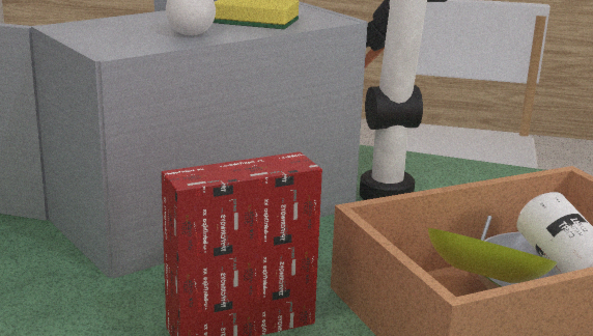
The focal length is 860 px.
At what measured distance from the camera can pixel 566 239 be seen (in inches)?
41.97

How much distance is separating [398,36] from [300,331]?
47.6 centimetres

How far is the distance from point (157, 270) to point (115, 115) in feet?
0.757

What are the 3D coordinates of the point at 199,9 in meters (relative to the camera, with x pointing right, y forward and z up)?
(-0.126, 1.116, 0.206)

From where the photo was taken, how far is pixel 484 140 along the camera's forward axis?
100.53 inches

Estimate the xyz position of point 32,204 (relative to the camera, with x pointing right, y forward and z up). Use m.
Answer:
(-0.398, 1.278, -0.055)

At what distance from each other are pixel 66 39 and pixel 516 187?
2.092ft

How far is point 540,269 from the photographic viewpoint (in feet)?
3.243

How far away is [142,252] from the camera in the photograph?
1.149 meters

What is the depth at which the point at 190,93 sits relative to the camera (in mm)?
1113

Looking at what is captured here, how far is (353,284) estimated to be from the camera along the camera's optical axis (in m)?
1.070

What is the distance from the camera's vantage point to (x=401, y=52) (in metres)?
1.278

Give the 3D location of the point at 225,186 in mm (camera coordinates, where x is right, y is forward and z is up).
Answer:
(-77, 926, -20)

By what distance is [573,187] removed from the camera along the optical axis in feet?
4.011

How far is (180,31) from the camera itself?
44.72 inches
